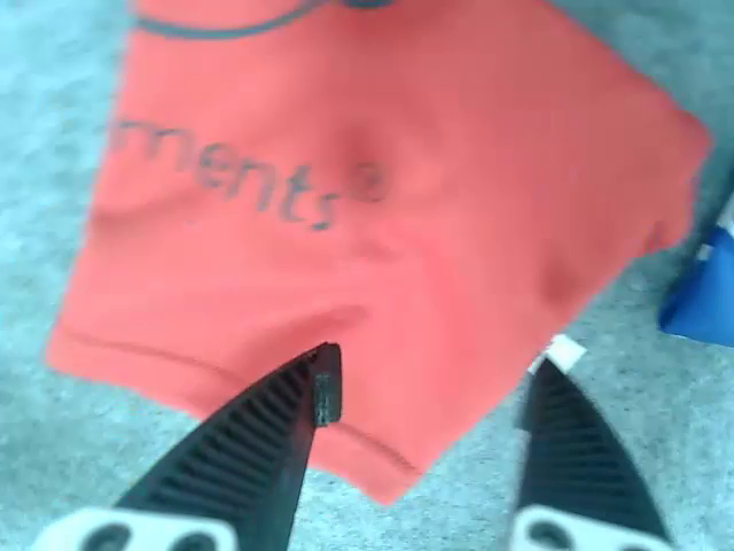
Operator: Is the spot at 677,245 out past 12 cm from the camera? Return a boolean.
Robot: true
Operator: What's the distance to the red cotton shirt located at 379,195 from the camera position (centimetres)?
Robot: I'd say 16.1 cm.
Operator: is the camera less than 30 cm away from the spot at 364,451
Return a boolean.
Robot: true
